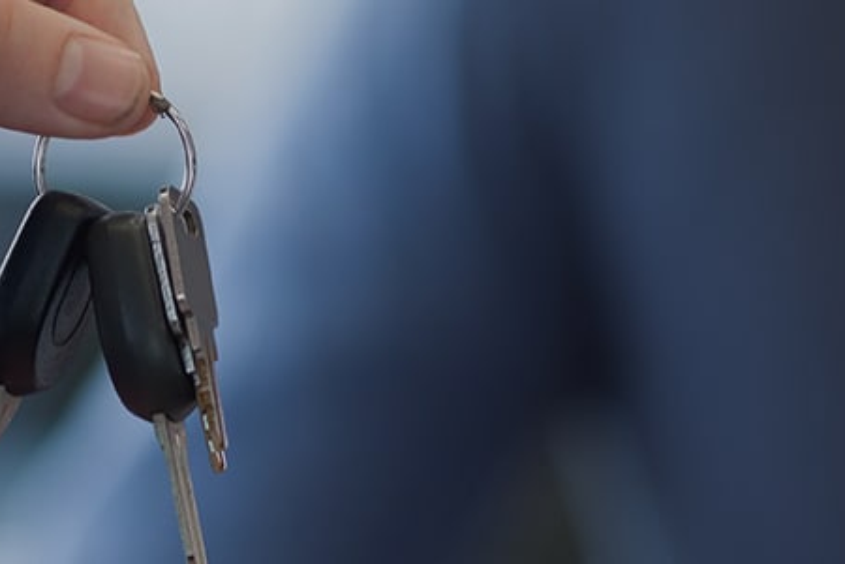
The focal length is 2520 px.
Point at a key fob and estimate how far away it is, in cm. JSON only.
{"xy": [136, 318], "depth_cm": 51.2}
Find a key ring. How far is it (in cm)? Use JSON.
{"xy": [164, 113], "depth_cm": 54.9}
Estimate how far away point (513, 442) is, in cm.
66.2
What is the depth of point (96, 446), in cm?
74.8
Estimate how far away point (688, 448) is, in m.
0.619
